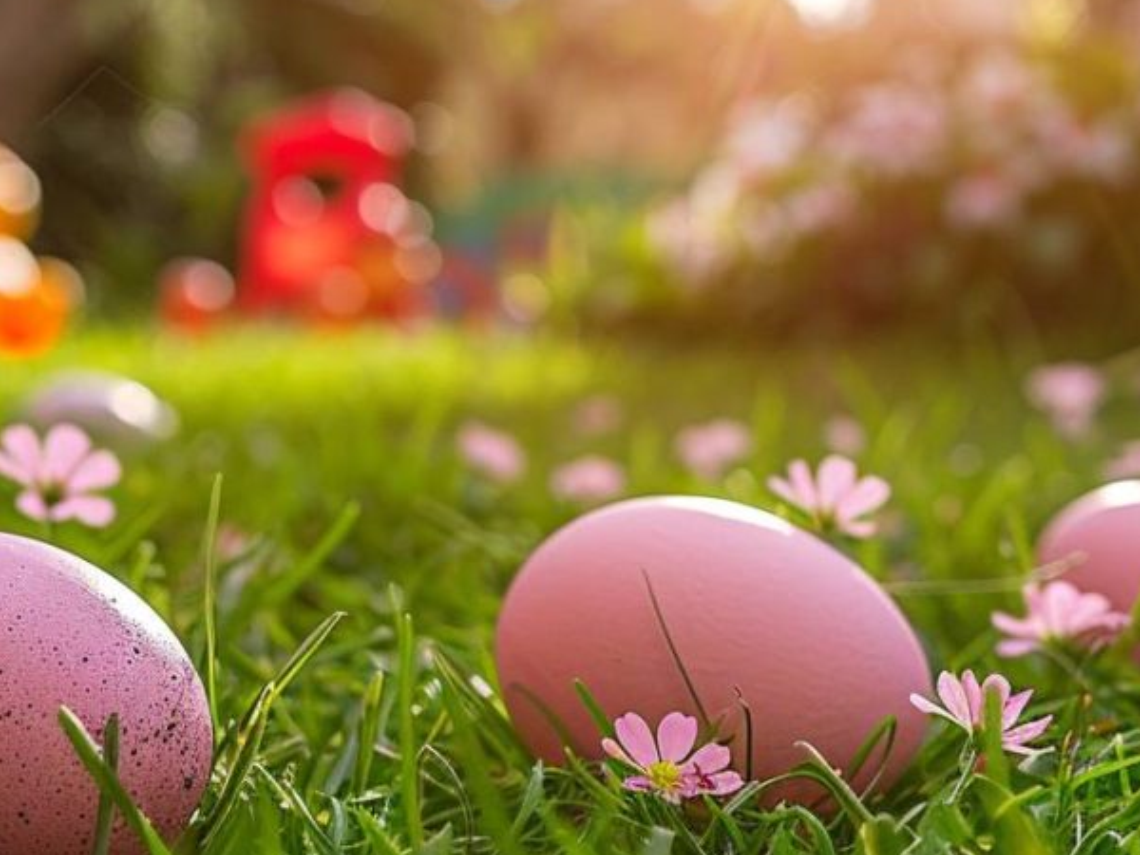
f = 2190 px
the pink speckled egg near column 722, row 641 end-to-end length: 2.4 inches.
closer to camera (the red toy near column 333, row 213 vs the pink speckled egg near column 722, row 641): The pink speckled egg.
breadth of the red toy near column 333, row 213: 6.8 inches.
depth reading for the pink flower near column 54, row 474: 13.8 inches.
